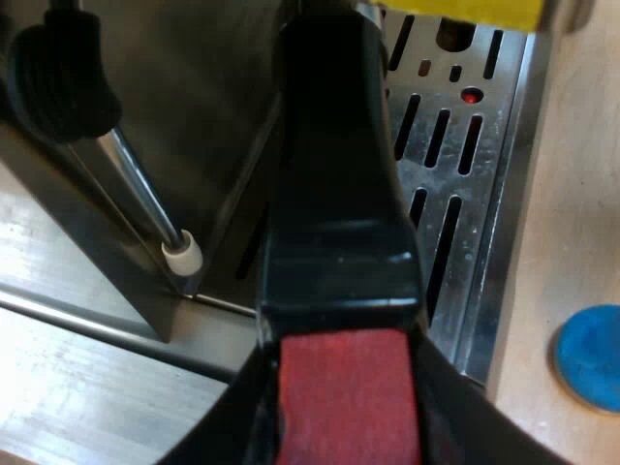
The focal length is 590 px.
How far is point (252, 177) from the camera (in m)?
0.28
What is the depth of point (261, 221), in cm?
26.5
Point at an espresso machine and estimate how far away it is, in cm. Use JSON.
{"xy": [194, 97], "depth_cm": 21.6}
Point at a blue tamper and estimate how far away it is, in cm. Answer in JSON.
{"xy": [591, 356], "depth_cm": 26.3}
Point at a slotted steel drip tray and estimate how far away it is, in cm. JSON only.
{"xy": [484, 194], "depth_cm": 26.5}
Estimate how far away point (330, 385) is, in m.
0.08
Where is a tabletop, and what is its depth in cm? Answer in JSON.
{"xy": [572, 174], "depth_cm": 33.7}
